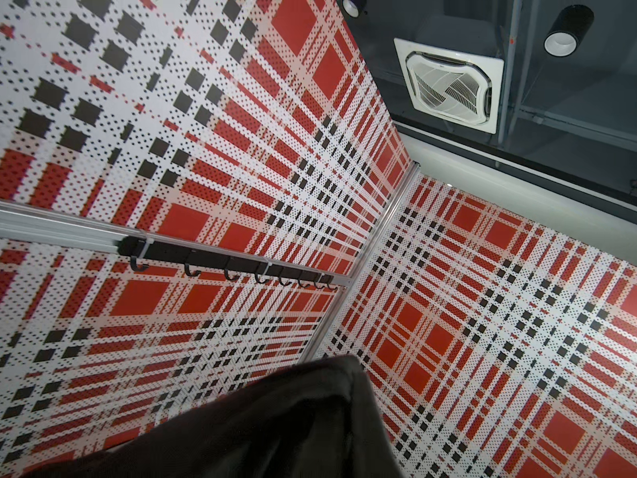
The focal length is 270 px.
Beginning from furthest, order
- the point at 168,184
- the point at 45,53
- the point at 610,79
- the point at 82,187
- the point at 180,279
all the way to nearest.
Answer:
the point at 610,79, the point at 180,279, the point at 168,184, the point at 82,187, the point at 45,53

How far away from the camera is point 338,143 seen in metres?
0.649

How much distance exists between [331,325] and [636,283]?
36.13 inches

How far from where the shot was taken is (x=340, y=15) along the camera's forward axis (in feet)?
1.623

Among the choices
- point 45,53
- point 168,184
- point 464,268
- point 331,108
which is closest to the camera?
point 45,53

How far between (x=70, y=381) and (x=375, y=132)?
79.7 centimetres

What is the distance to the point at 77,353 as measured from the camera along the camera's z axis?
486 mm

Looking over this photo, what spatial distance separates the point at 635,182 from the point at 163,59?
3.422 metres

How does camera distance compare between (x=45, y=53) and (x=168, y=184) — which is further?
(x=168, y=184)

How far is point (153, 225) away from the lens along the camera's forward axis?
1.491 feet

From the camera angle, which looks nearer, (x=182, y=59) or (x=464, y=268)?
(x=182, y=59)

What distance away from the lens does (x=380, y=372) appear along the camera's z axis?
93.2 centimetres

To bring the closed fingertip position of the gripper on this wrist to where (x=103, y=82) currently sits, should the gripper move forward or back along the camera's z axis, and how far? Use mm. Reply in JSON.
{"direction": "forward", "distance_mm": 241}

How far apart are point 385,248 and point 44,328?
873 mm

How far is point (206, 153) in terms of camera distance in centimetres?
45.0

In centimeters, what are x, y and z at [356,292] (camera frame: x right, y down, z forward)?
(15.5, 19.2, 103.4)

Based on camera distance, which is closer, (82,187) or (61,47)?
(61,47)

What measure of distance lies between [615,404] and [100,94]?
1.175m

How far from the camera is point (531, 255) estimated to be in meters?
0.755

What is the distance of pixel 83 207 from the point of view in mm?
382

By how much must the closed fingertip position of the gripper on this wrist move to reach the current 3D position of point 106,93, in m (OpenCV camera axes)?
(-0.255, -0.209, 0.247)

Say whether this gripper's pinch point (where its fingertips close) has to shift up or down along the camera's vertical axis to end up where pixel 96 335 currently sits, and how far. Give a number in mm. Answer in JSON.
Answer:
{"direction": "down", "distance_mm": 100}

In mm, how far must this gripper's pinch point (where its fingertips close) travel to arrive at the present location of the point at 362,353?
960

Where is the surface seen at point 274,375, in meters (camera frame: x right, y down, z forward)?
(-0.013, 0.041, 0.088)

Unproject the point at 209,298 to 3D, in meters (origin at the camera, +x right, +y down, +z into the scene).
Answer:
(-0.235, 0.122, 0.619)

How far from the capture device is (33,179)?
0.338m

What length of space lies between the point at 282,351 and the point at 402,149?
77.8 centimetres
